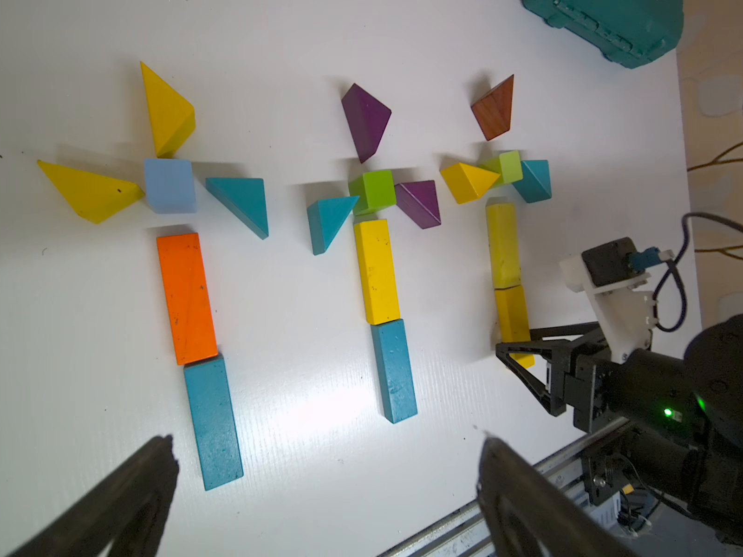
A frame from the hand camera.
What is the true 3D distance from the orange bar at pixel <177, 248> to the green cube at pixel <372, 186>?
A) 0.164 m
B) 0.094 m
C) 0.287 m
A
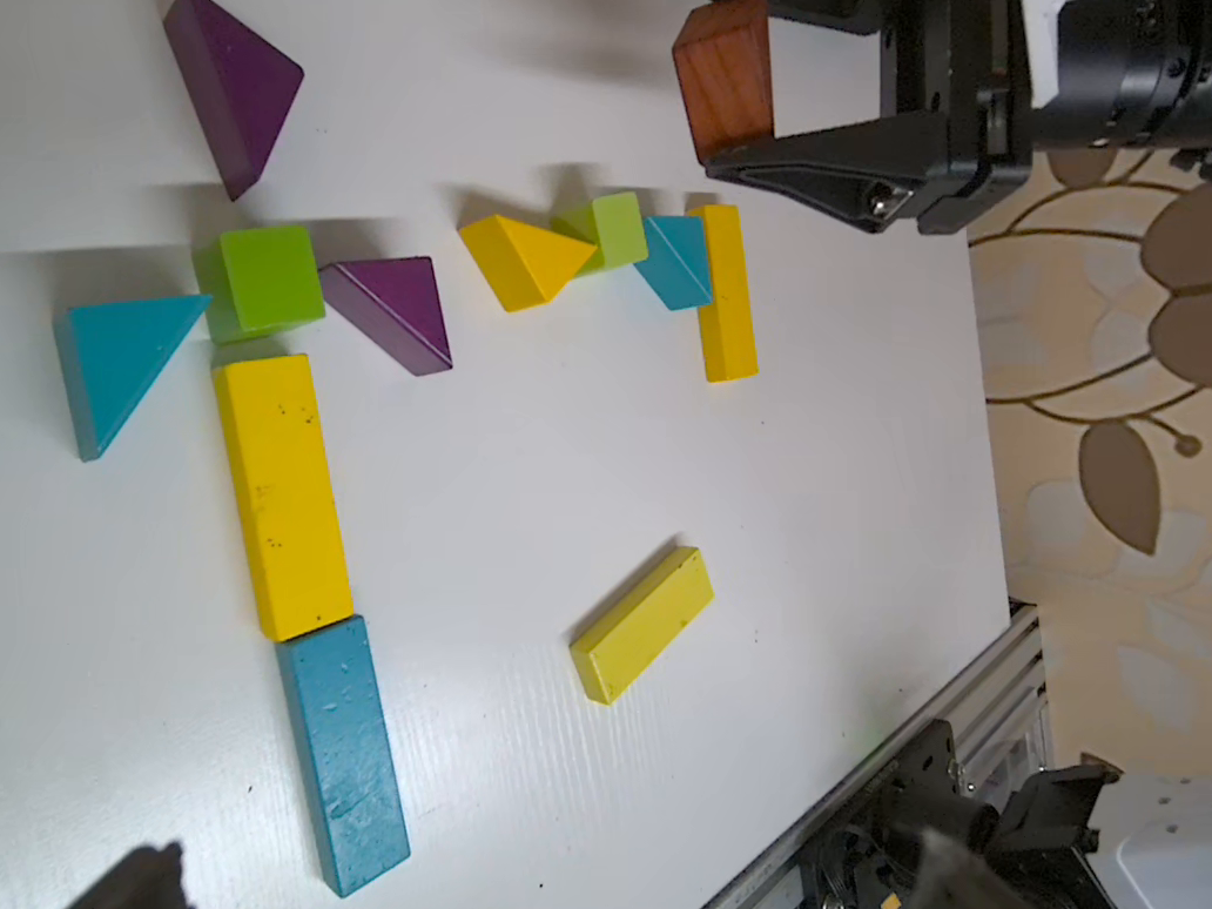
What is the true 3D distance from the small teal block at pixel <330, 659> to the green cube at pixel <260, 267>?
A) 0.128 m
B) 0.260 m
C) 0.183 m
A
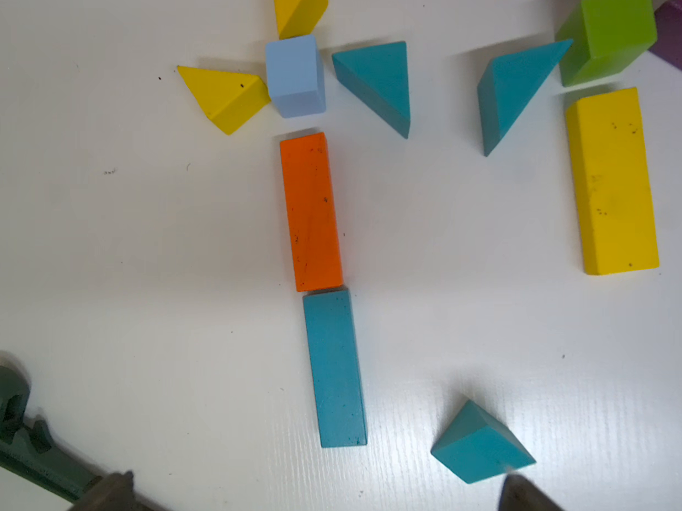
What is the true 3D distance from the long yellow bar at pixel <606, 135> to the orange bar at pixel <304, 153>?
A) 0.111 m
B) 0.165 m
B
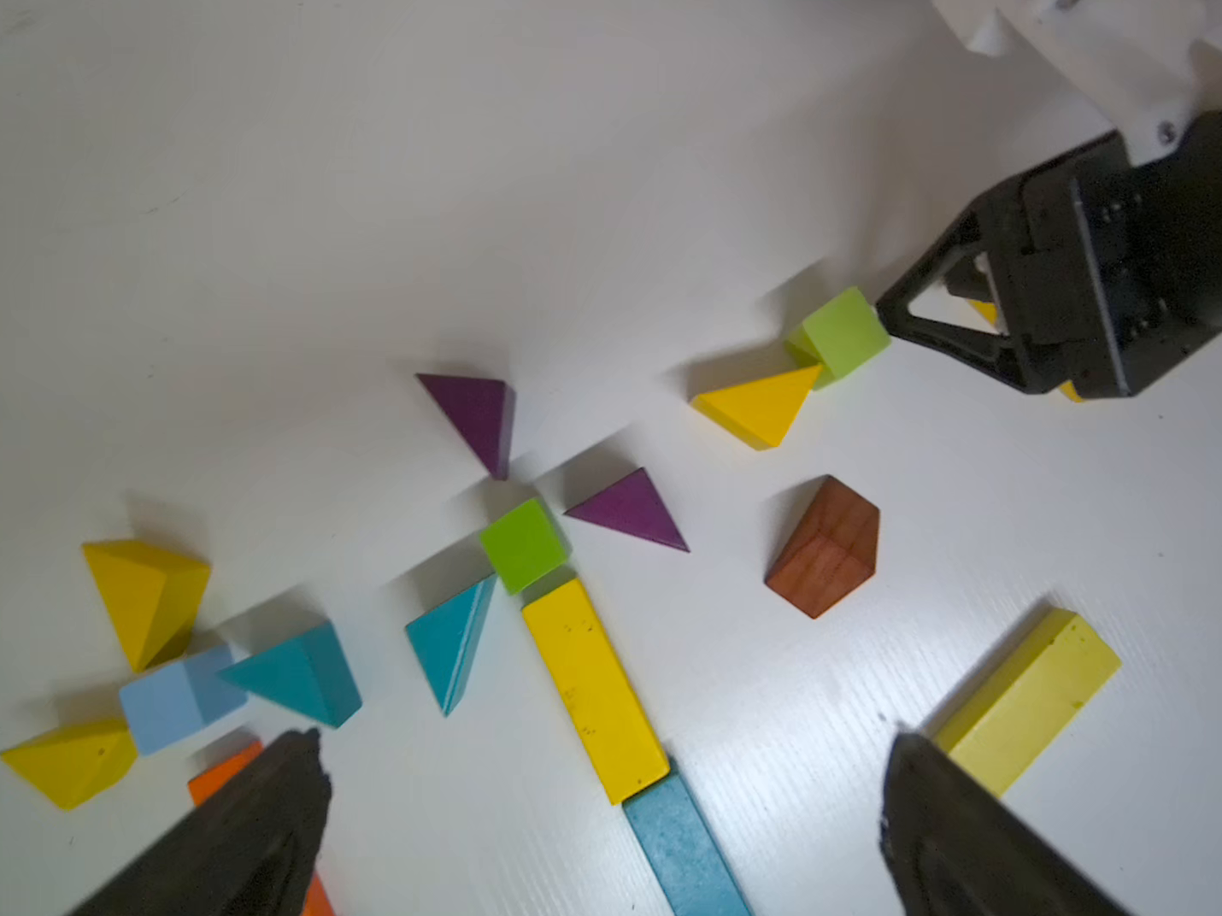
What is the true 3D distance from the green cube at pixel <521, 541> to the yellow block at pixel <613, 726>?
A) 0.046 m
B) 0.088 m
B
